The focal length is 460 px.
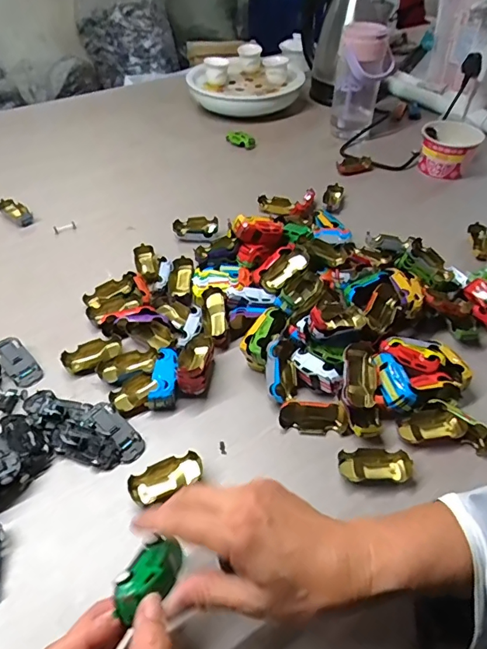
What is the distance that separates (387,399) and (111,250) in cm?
42.4

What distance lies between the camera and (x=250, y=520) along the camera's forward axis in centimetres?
27.3

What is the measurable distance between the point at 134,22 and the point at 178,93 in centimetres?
123.1

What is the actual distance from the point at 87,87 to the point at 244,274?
6.267ft

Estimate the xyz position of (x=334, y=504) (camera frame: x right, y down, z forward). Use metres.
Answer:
(0.079, 0.157, 0.397)

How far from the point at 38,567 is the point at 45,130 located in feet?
2.98

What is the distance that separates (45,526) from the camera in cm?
38.3

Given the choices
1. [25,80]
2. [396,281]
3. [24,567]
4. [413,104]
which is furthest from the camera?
[25,80]

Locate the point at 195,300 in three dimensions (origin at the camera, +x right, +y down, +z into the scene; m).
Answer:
(-0.058, -0.029, 0.550)

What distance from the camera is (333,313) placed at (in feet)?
1.61

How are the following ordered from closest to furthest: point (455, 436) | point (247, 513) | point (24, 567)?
point (247, 513), point (24, 567), point (455, 436)

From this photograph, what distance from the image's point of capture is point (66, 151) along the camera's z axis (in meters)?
0.91

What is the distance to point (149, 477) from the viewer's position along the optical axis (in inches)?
15.86

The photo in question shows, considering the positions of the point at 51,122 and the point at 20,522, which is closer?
the point at 20,522

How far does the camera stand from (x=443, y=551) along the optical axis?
0.924ft

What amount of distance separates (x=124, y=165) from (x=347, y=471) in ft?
2.32

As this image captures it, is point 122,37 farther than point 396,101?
Yes

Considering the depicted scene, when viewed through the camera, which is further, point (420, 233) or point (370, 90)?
point (370, 90)

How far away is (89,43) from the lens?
2.08 m

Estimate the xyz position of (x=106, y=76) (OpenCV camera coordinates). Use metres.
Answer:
(-0.641, -1.163, 2.131)

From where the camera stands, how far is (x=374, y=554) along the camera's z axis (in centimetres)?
28.0

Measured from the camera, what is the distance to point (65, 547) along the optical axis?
0.37m

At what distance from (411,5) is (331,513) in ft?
5.59
